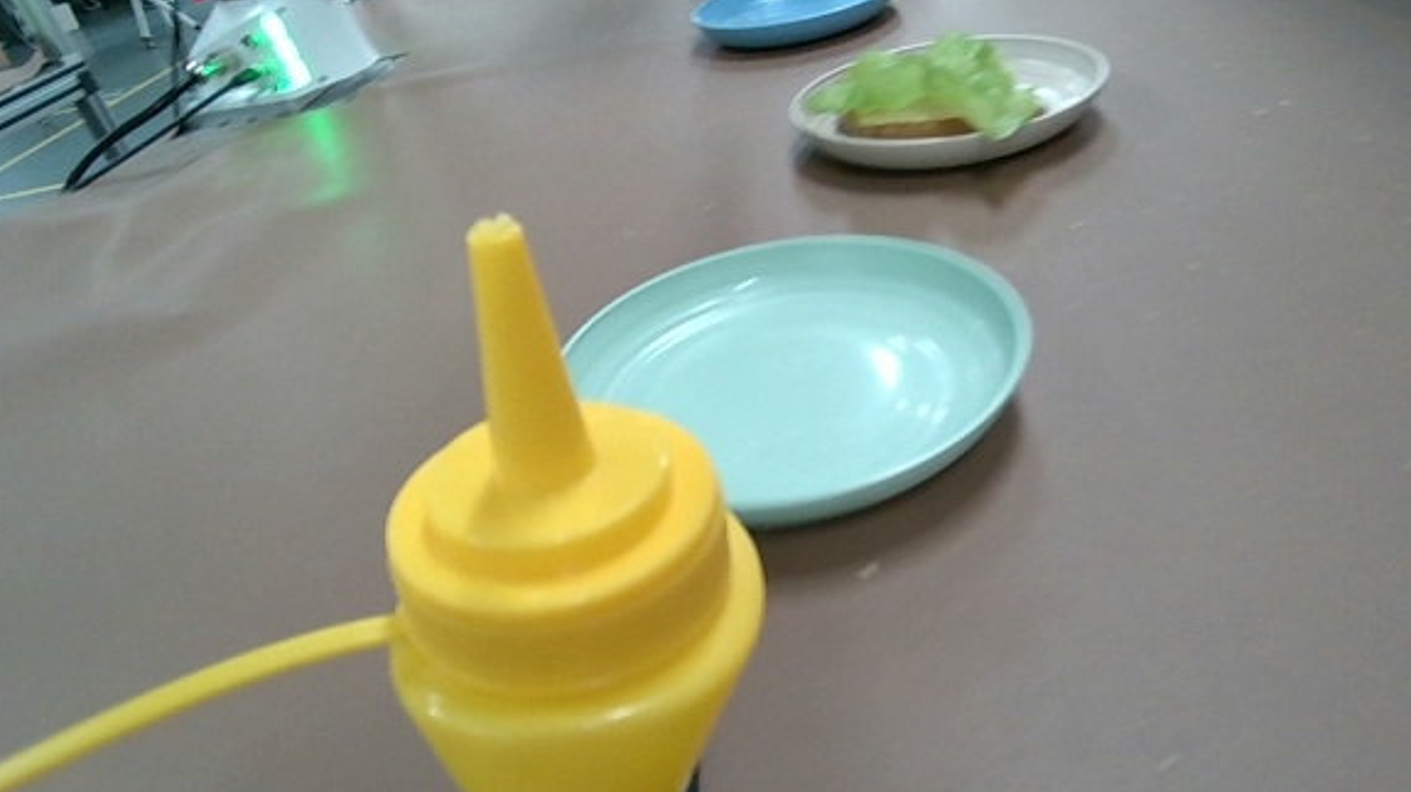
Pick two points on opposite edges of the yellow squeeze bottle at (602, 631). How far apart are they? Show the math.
Real size: about 3.8 cm
Edge pixels: (391, 571), (740, 671)
Size in the image = sqrt((740 - 391)^2 + (671 - 571)^2) = 363 px
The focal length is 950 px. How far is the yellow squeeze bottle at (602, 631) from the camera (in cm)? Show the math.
Distance from the camera = focal length * real size / size in the image = 950 * 3.8 / 363 = 9.9 cm
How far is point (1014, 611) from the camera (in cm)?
29.1
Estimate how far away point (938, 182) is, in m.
0.558
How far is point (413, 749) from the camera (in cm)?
29.5
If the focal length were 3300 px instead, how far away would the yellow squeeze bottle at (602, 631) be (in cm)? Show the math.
Distance from the camera = focal length * real size / size in the image = 3300 * 3.8 / 363 = 34.5 cm
